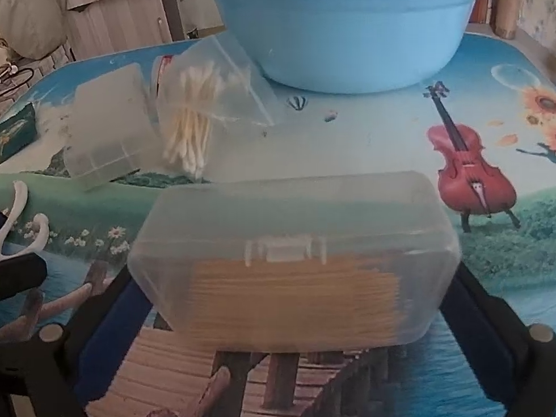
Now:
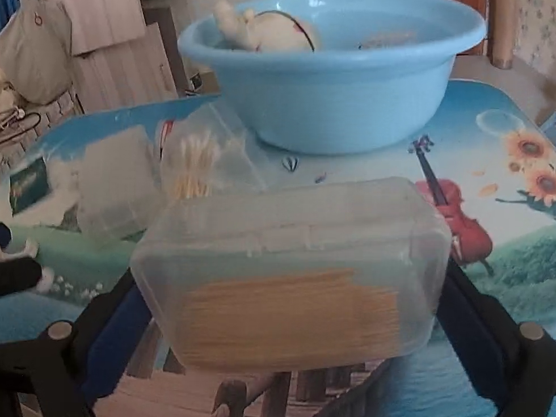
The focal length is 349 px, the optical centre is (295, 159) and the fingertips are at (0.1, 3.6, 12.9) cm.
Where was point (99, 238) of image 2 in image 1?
[87, 179]
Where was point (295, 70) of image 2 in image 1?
out of view
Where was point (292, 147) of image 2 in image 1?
[300, 85]
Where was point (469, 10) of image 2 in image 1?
out of view
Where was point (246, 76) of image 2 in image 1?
[252, 4]
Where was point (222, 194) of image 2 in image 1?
[224, 131]
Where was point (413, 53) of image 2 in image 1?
out of view
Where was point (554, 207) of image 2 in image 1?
out of view
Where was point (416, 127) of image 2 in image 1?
[430, 72]
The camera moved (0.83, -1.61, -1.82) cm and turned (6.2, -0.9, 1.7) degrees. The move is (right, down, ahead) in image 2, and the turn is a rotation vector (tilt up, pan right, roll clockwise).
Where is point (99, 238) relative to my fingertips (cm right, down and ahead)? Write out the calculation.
In image 1: (87, 179)
Lens distortion: too large to triangulate
Depth by eye ≈ 19.6 cm
Right of the camera ≈ -12.7 cm
Down from the camera ≈ 5.1 cm
Offset = (right, down, depth) − fingertips = (-12.7, 5.1, 19.6) − (0.1, 3.6, 12.9) = (-12.8, 1.5, 6.7) cm
Between the fingers? no
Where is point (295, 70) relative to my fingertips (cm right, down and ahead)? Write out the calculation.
In image 1: out of view, so can't triangulate
Depth by eye ≈ 17.7 cm
Right of the camera = (x − centre x) × depth / focal length = (295 − 295) × 17.7 / 349 = 0.0 cm
Down from the camera = (y − centre y) × depth / focal length = (70 − 159) × 17.7 / 349 = -4.5 cm
Offset = (right, down, depth) − fingertips = (0.0, -4.5, 17.7) − (0.1, 3.6, 12.9) = (-0.1, -8.1, 4.8) cm
Between the fingers? no
